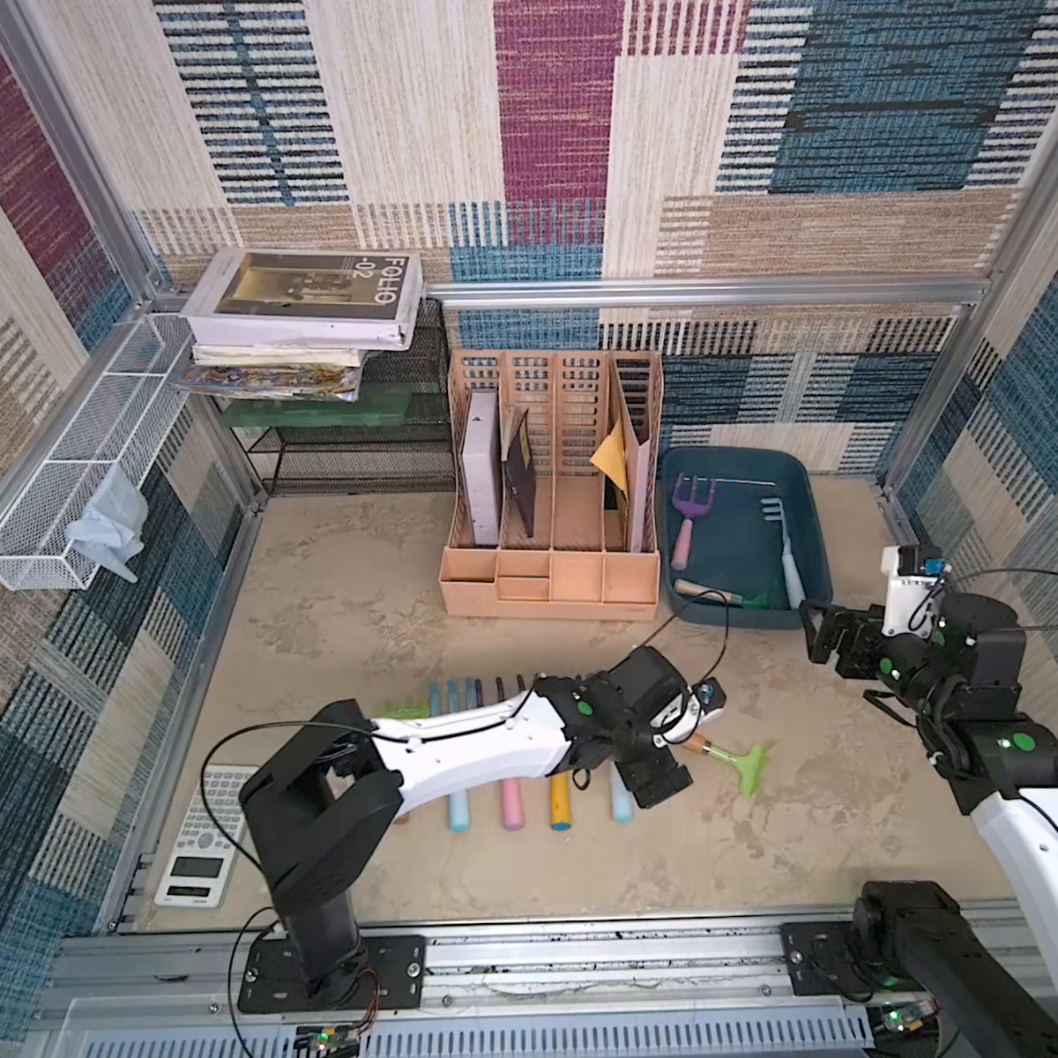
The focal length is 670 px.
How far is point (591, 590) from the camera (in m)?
1.038
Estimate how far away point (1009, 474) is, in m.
0.966
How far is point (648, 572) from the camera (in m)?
1.021
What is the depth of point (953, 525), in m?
1.101
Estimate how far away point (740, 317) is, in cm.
103.0
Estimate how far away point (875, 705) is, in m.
0.663
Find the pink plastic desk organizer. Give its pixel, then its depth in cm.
(584, 566), 102.5 cm
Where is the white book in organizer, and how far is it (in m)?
(480, 450), 0.988 m
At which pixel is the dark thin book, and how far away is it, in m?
(519, 457), 1.127 m
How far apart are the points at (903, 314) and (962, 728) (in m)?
0.730
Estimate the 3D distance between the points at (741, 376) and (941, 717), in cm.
70.0
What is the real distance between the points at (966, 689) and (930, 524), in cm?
71.6
